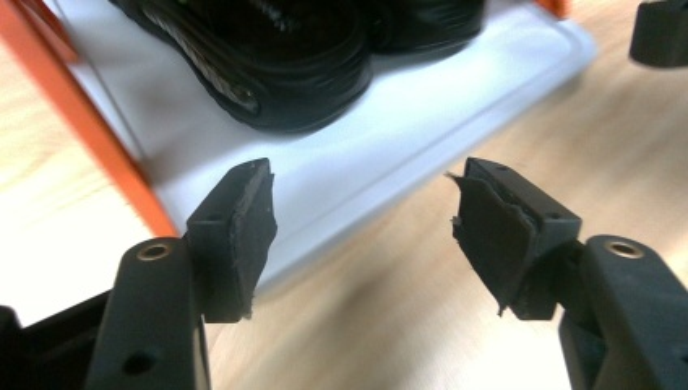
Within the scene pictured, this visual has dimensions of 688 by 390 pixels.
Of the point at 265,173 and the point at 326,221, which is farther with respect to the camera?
the point at 326,221

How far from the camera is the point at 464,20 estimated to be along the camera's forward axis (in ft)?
0.565

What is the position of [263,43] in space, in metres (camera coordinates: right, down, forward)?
(-0.032, -0.061, 0.141)

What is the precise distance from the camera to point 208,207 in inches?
3.05

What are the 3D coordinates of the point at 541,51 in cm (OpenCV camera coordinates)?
(11.1, -8.0, 19.5)

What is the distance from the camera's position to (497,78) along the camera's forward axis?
0.185m

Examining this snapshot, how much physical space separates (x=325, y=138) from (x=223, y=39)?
0.194 feet

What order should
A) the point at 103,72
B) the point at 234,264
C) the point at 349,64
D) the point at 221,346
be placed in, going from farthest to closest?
the point at 103,72
the point at 349,64
the point at 221,346
the point at 234,264

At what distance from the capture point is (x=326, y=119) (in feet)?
0.533

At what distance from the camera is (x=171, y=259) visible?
68 millimetres

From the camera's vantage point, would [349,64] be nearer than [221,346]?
No

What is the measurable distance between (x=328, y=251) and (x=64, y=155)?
127mm

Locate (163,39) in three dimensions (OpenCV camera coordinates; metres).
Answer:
(-0.096, -0.083, 0.187)

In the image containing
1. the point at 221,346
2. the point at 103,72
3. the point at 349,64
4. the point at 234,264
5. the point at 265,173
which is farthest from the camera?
the point at 103,72

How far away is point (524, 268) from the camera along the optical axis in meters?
0.076

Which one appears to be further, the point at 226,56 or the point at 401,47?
the point at 401,47

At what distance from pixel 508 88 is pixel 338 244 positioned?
0.122 meters

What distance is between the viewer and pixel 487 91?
0.181m

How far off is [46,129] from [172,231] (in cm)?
9.6

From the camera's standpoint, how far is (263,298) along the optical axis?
0.437ft

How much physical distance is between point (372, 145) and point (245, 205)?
93 millimetres

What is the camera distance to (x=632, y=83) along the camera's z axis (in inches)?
7.92

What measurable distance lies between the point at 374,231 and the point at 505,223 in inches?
2.81
